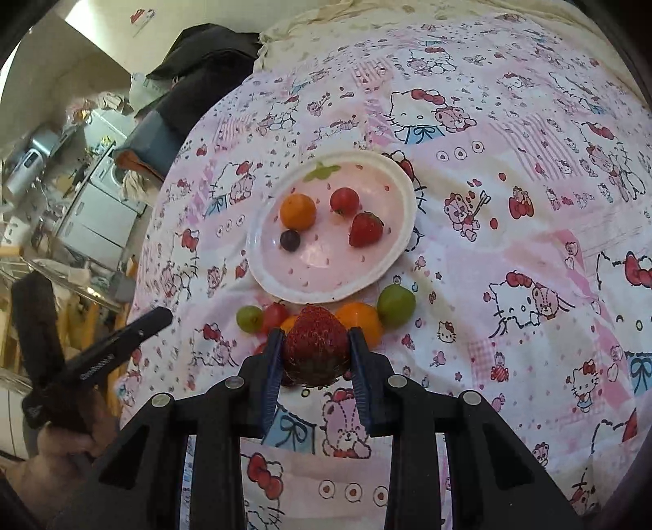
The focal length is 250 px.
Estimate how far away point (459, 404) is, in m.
0.064
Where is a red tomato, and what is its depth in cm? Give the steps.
Pixel: (344, 201)
Endpoints: (331, 195), (359, 208)
Size in pixels = sqrt((359 - 331)**2 + (208 - 195)**2) = 31 px
Physical size ~ 3.4 cm
Depth = focal length * physical size / size in pixels = 250 * 3.4 / 31 = 27.4 cm
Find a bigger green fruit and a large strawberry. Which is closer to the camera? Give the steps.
Bigger green fruit: at (396, 305), depth ~ 18.6 cm
Large strawberry: at (316, 347), depth ~ 10.1 cm
Depths: 10.1 < 18.6
Answer: large strawberry
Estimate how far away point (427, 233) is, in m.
0.221
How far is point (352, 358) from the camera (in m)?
0.099
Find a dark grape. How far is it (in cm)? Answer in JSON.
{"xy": [290, 239], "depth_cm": 28.7}
